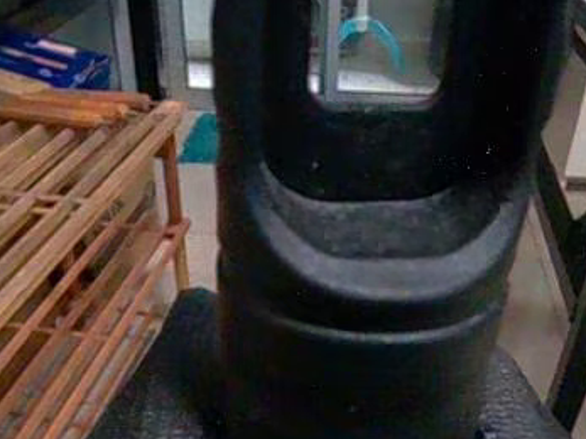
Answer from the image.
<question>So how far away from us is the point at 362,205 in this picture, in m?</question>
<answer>0.062 m</answer>
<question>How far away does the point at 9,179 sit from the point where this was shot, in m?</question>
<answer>0.804 m</answer>
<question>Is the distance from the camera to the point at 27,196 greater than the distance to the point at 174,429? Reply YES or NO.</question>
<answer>YES</answer>
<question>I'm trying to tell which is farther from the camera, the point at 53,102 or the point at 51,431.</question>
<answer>the point at 53,102</answer>
